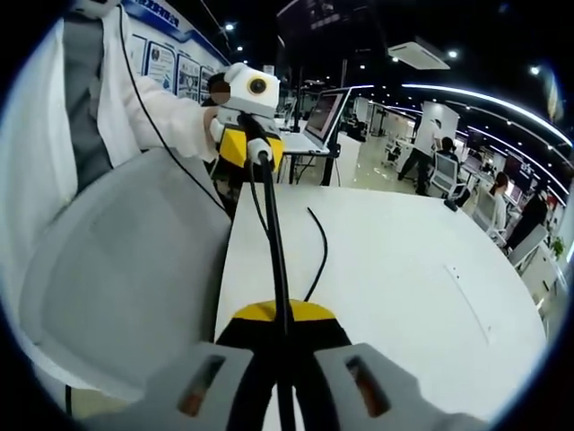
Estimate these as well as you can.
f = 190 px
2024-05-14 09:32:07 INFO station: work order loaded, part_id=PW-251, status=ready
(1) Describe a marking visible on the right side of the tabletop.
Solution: There is a thin, faint line running across the white surface.
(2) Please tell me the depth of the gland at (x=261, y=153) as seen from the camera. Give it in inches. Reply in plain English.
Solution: The gland at (x=261, y=153) appears at a camera distance of 5.7 inches.
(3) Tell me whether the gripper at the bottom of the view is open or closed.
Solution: It is open.
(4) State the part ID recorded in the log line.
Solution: The part ID in the log line is PW-251.
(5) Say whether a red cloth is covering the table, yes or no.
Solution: No, the tabletop is bare of any red cloth.
